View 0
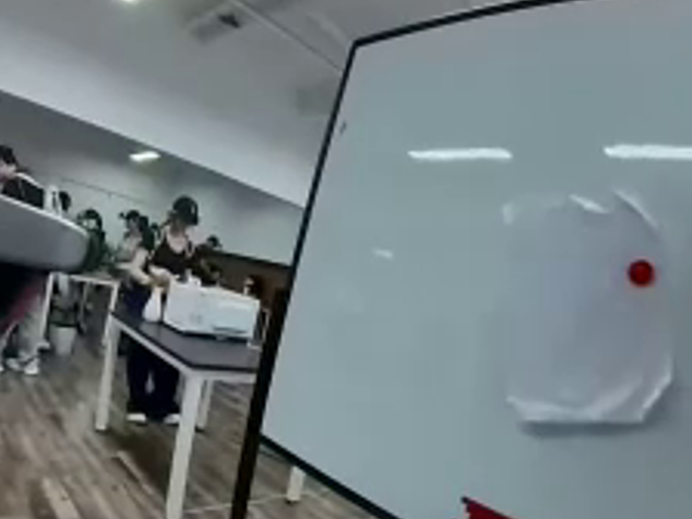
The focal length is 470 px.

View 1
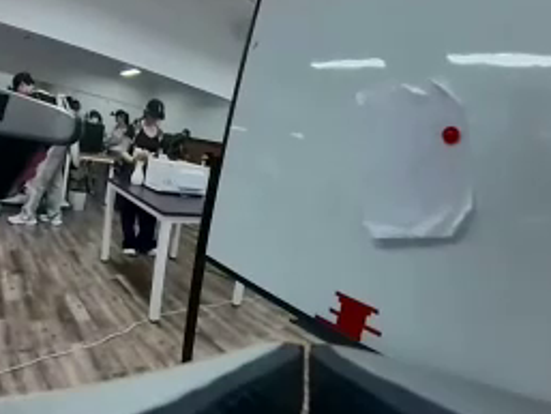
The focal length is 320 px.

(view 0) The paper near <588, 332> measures 23.4cm across.
